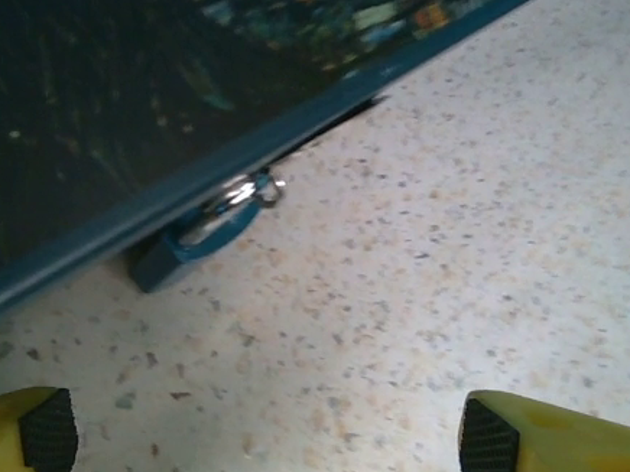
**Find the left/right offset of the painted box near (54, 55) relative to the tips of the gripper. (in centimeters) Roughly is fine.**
2 cm to the left

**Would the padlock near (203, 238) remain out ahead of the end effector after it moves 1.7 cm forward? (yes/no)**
Yes

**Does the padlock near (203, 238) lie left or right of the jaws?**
Left

